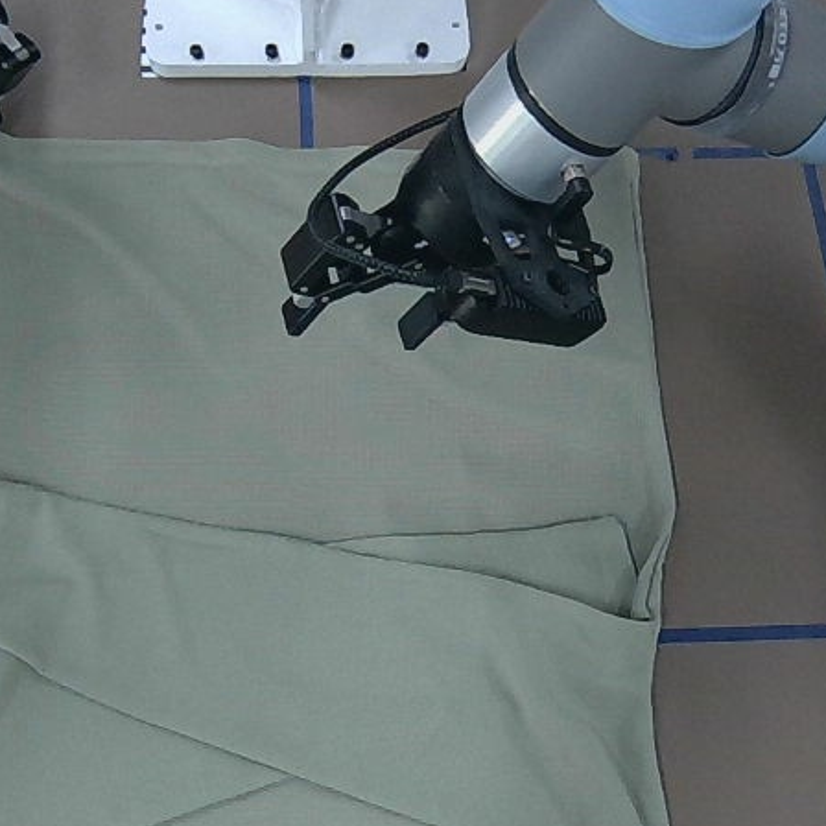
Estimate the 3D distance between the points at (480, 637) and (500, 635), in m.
0.015
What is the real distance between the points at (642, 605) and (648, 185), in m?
0.358
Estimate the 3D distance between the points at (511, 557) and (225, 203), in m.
0.355
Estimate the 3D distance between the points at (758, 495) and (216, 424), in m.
0.384
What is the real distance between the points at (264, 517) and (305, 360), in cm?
12.4
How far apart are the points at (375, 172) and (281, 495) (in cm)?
27.8
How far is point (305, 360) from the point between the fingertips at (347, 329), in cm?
13.2
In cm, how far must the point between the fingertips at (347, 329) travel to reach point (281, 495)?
14.4
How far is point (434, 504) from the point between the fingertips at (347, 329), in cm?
15.1
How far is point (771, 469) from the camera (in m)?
0.906
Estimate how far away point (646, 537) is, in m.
0.867
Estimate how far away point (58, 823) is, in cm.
77.6
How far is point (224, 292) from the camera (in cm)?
94.3
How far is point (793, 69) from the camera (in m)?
0.611
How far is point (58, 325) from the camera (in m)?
0.923
